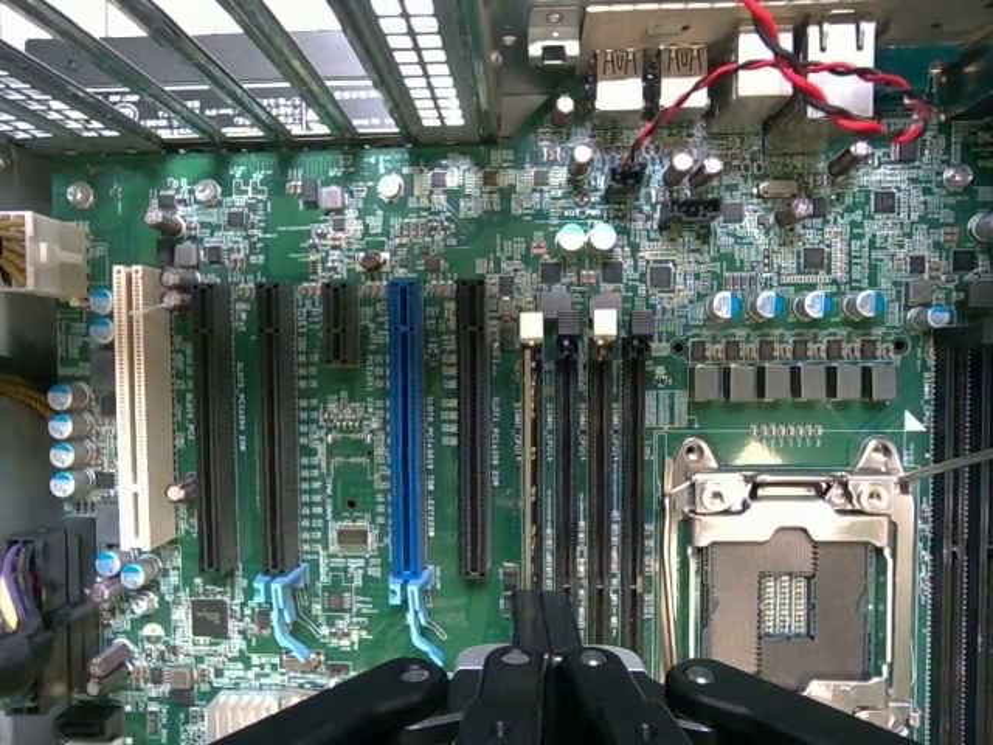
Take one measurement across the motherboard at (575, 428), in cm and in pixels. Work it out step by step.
Real size ≈ 27.1 cm
Edges: (53, 430), (931, 428)
Apparent size = sqrt((931 - 53)^2 + (430 - 428)^2) = 878 px
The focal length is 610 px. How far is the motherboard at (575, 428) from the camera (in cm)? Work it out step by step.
Depth = focal length * real size / apparent size = 610 * 27.1 / 878 = 18.8 cm
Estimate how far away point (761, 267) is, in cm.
18.6
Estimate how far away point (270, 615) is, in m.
0.20
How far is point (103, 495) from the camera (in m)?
0.20
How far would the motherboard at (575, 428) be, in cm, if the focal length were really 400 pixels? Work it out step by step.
Depth = focal length * real size / apparent size = 400 * 27.1 / 878 = 12.3 cm
